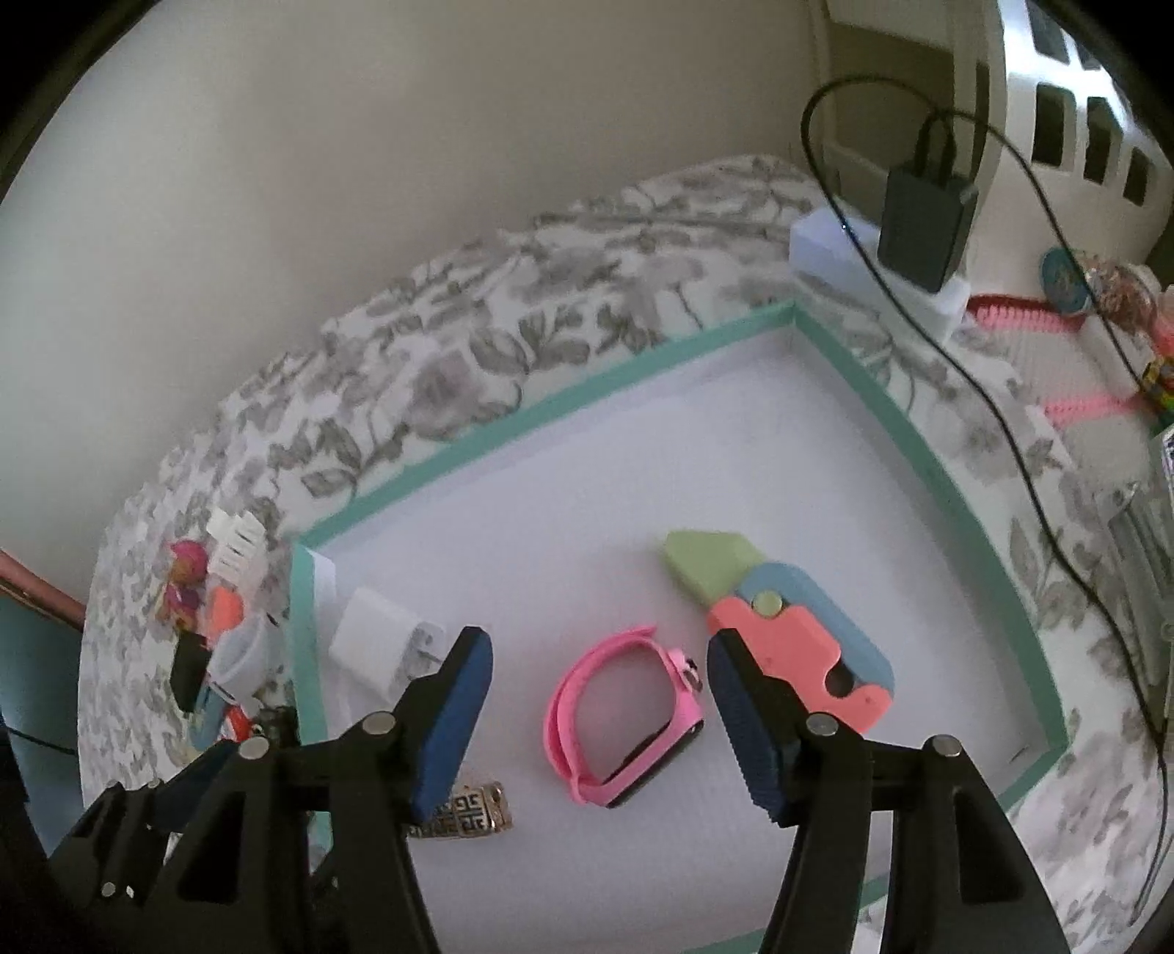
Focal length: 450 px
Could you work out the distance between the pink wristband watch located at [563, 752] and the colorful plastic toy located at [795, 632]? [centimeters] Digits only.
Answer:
9.0
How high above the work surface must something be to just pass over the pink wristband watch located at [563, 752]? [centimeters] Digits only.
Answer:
2.4
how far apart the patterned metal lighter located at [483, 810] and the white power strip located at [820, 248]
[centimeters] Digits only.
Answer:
33.1
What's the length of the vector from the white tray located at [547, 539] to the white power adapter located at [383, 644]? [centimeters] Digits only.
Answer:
8.6
